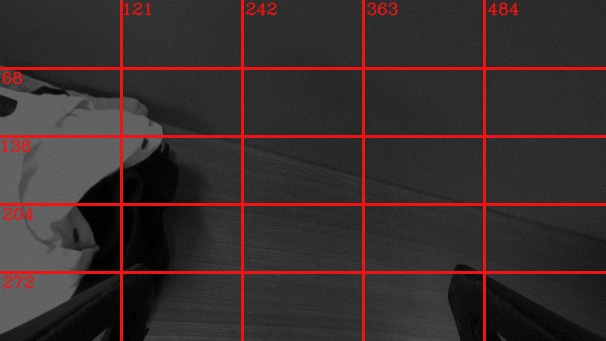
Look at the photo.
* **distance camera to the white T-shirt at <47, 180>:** 231 millimetres
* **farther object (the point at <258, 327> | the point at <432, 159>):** The point at <432, 159>
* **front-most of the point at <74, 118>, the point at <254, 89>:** The point at <74, 118>
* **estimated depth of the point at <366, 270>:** 449 millimetres
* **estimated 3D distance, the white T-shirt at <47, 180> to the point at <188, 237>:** 185 millimetres
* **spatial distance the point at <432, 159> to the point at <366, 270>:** 187 millimetres
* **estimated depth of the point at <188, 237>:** 392 millimetres
